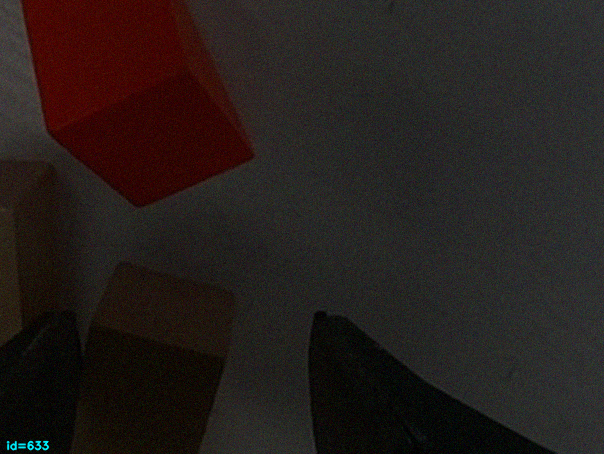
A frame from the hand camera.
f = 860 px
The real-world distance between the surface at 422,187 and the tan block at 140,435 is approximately 0.068m.
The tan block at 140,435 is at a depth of 0.151m.
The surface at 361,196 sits 0.161m from the camera.
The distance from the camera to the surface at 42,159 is 0.156m.
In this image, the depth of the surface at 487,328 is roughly 0.172m.
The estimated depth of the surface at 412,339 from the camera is 0.172m.
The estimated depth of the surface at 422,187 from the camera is 0.160m.
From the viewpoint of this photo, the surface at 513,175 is 0.160m away.
